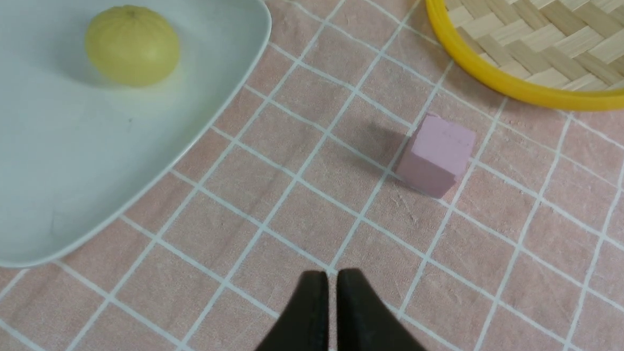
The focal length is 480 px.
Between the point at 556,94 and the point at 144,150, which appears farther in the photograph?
the point at 556,94

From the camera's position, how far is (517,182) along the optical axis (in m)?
0.337

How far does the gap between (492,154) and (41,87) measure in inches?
12.12

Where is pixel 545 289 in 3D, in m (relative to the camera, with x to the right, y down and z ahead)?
(0.148, 0.072, 0.307)

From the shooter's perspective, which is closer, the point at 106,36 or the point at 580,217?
the point at 106,36

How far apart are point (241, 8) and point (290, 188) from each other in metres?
0.136

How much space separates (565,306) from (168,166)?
0.260m

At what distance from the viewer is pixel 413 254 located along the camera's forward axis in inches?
12.02

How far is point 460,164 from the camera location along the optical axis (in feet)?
0.970

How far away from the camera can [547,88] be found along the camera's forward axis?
0.341m

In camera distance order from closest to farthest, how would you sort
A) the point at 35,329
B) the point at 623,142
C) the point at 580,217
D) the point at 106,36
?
the point at 35,329
the point at 106,36
the point at 580,217
the point at 623,142

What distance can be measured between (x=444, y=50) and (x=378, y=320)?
1.074 ft

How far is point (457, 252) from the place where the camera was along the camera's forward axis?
30.9cm

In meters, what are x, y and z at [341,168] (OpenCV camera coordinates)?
(0.020, -0.004, 0.324)

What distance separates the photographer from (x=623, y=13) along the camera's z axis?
374 mm

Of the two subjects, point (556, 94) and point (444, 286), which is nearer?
point (444, 286)

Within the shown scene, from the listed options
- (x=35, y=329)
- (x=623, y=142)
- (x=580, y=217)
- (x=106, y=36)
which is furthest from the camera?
(x=623, y=142)

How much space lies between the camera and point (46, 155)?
0.298 meters

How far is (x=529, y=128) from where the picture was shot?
0.357 m

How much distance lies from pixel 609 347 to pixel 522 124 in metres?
0.158

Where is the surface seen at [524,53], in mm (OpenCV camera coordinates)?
(164, -93, 374)

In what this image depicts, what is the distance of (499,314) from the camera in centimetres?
29.6
